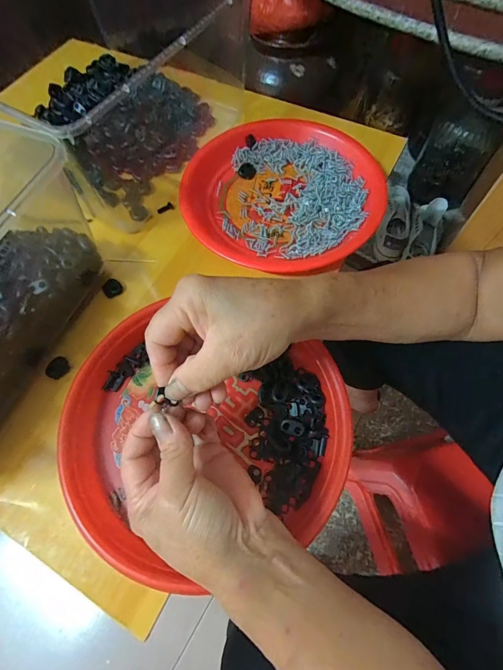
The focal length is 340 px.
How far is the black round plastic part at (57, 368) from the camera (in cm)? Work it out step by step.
Endpoints: (48, 377), (67, 359)
Physical span ≈ 2.6 cm
Span in pixels = √((67 − 48)² + (377 − 359)²) = 26 px
Depth = focal length × physical span ÷ span in pixels = 340 × 2.6 ÷ 26 = 34.0 cm
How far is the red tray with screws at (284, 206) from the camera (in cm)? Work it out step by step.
Endpoints: (179, 197), (387, 197)
Physical span ≈ 23.9 cm
Span in pixels = 387 − 179 = 208 px
Depth = focal length × physical span ÷ span in pixels = 340 × 23.9 ÷ 208 = 39.1 cm
